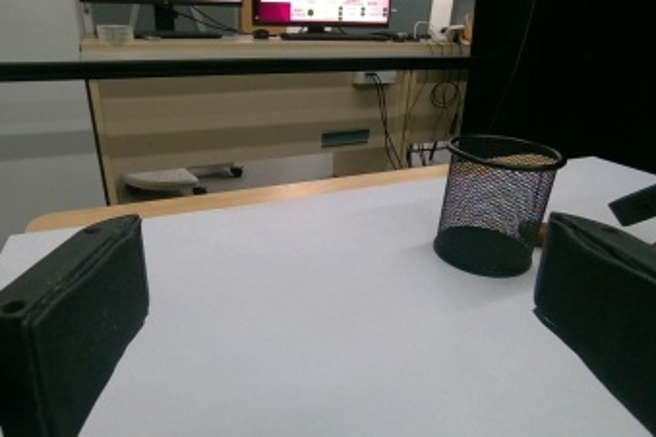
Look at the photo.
Q1. Along whichever side is longest, how long is the cup at x=504, y=171 in cm? Reply in plain English.
A1. End to end, the cup at x=504, y=171 spans about 12.5 centimetres.

